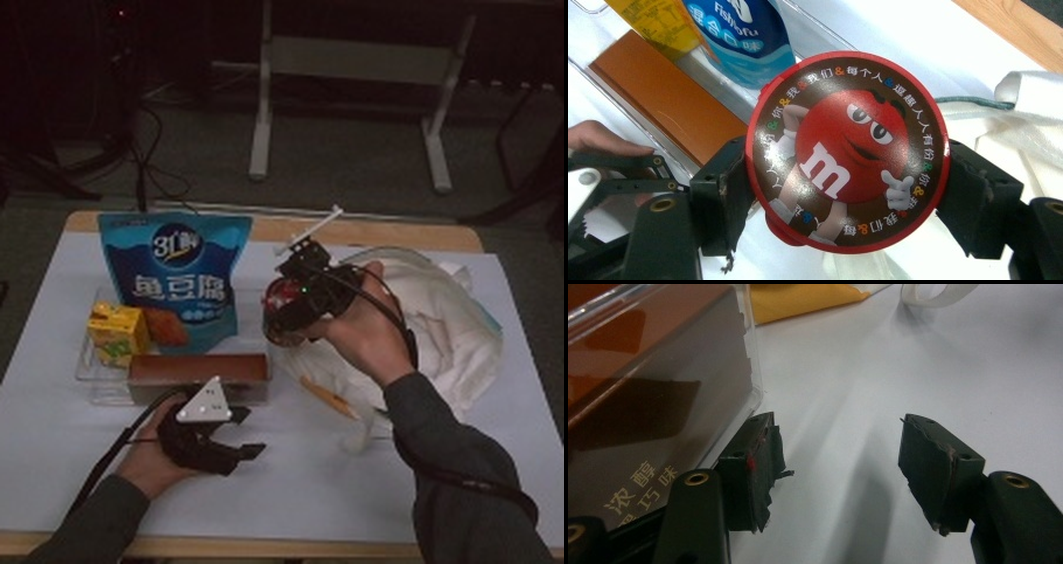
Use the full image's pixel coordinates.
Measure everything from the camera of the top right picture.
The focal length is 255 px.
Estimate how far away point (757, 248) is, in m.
0.239
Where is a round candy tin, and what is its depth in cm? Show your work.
Pixel: (848, 151)
Edges: (746, 152), (948, 152)
Size in pixels = 948 - 746 = 202 px
Actual size ≈ 6.5 cm
Distance = focal length × actual size / size in pixels = 255 × 6.5 / 202 = 8.2 cm
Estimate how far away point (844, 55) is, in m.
0.082
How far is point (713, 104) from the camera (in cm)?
20.5
